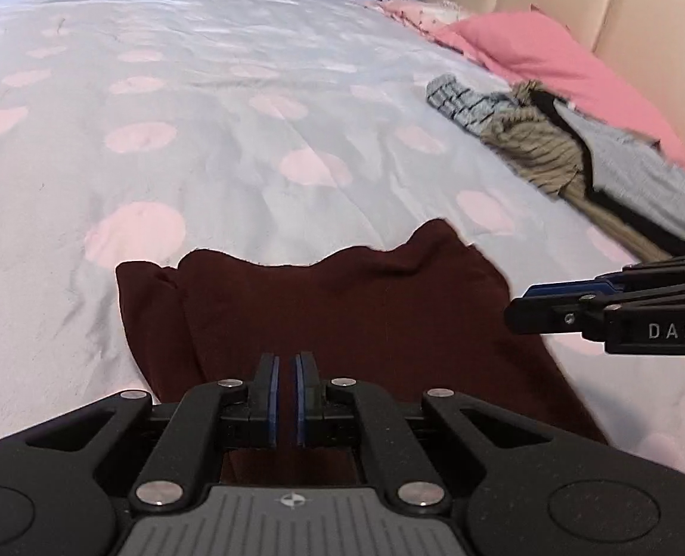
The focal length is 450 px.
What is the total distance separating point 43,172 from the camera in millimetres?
308

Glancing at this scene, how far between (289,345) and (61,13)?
40.30 inches

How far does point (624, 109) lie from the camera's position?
791 millimetres

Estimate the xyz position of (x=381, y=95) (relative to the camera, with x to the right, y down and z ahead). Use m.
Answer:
(0.062, -0.267, 0.619)

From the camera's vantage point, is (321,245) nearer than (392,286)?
No

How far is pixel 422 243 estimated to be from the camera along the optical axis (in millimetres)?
299

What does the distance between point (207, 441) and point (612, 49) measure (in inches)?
54.97

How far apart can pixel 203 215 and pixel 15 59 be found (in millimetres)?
523

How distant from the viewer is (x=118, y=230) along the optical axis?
11.12 inches

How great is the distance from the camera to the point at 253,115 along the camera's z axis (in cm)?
46.5

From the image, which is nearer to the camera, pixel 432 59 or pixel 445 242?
pixel 445 242

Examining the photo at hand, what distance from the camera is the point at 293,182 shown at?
0.380 m

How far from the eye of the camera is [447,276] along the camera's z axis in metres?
0.289

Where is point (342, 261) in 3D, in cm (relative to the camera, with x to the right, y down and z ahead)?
(0.0, -1.0, 27.7)

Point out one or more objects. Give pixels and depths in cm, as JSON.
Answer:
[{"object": "maroon garment", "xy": [349, 313], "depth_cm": 24.7}]

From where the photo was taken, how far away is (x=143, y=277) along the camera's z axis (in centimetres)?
22.2

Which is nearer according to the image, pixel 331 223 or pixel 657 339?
pixel 657 339

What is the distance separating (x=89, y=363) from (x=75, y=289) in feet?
0.185
